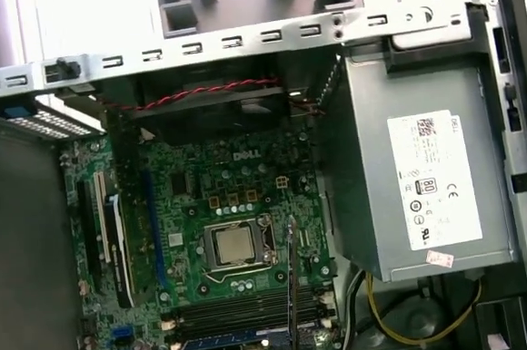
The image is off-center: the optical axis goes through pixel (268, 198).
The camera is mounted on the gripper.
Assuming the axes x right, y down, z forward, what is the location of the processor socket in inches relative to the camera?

(-1.2, 1.7, 13.5)

